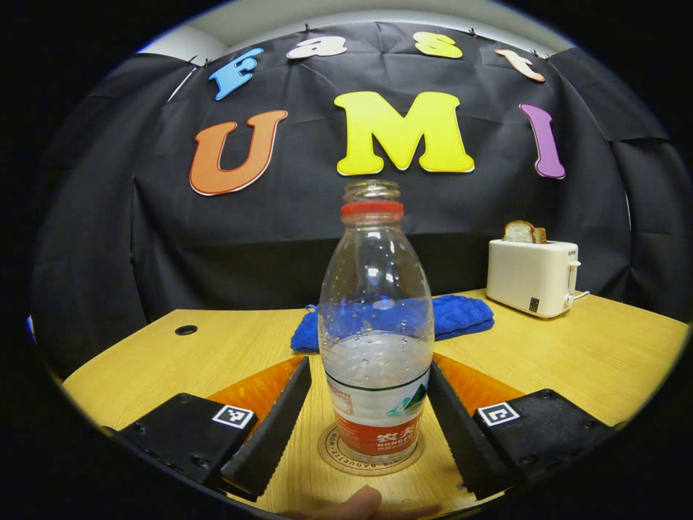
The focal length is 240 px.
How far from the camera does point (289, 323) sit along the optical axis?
422 millimetres

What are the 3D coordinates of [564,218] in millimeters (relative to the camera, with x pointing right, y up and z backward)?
(638, 149, -444)

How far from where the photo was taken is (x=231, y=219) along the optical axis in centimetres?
49.8

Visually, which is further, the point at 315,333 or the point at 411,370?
the point at 315,333

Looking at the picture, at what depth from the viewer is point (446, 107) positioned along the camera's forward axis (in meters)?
0.45

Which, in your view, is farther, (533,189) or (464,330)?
(533,189)

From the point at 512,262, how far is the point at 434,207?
21.6cm

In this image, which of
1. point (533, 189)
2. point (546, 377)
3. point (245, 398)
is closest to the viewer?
point (245, 398)

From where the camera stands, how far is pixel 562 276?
10.25 inches

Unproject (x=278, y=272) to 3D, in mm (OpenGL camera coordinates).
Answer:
(-154, -32, -504)

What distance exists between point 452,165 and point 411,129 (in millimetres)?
143

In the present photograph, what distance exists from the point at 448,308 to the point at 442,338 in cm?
6.3

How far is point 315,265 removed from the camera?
1.622 feet

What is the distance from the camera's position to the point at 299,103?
49.1cm

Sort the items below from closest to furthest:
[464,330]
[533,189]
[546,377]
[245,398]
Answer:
[245,398] < [546,377] < [464,330] < [533,189]

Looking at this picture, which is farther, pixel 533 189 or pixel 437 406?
pixel 533 189

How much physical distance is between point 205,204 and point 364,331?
585mm

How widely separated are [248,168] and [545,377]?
710mm

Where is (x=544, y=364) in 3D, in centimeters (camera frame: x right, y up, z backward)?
(23.8, -14.6, -17.4)

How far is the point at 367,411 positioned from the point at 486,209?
540 millimetres

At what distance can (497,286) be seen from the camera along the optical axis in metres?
0.41

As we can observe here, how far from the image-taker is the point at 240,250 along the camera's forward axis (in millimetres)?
500

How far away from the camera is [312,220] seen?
483 mm
